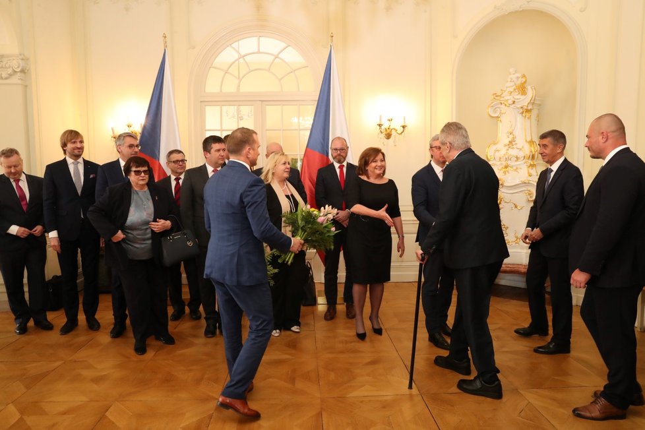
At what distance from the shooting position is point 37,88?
19.4ft

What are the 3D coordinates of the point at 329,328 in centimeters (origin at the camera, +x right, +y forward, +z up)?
(7, 484, -114)

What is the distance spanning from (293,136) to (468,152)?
4.15 m

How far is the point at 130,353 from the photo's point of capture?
13.7 feet

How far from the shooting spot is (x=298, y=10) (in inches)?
268

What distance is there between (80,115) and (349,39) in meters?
3.94

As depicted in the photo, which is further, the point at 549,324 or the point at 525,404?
the point at 549,324

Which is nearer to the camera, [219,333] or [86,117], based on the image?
[219,333]

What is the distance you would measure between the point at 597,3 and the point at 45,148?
6.90 metres

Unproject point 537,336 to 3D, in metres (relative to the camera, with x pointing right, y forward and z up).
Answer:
(2.02, 4.54, -1.15)

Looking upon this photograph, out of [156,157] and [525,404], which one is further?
[156,157]

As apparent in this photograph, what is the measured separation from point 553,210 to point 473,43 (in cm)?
348

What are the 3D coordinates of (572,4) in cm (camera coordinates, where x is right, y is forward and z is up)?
(303, 585, 255)

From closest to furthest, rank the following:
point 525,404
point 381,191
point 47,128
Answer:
point 525,404, point 381,191, point 47,128

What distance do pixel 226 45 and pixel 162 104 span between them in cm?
136

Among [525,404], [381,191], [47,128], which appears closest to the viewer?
[525,404]

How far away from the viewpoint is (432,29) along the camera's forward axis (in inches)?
267

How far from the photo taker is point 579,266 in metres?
2.95

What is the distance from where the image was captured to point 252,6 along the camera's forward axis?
6.78 meters

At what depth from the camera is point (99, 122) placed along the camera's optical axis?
679 centimetres

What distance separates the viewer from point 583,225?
121 inches

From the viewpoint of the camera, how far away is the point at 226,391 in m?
3.02

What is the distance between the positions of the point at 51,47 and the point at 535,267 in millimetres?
6320
